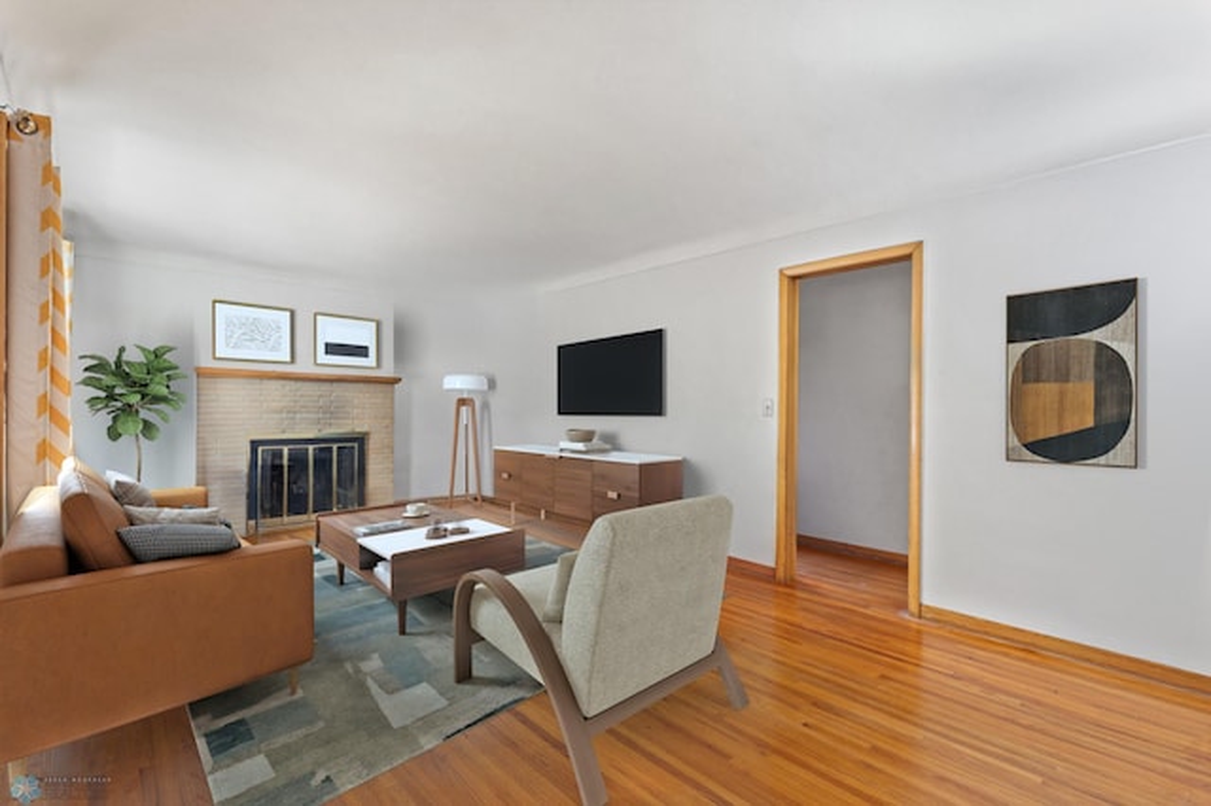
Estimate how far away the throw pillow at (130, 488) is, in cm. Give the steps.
Edges: (105, 480), (155, 501)
Actual span ≈ 25.2 cm
Span in the image = sqrt((155 - 105)^2 + (501 - 480)^2) = 54 px
Focal length ≈ 520 px
Distance = focal length * actual span / span in the image = 520 * 25.2 / 54 = 242.7 cm
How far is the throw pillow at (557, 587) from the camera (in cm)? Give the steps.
Edges: (565, 552), (548, 622)
Actual span ≈ 23.7 cm
Span in the image = sqrt((565 - 548)^2 + (622 - 552)^2) = 72 px
Distance = focal length * actual span / span in the image = 520 * 23.7 / 72 = 171.2 cm
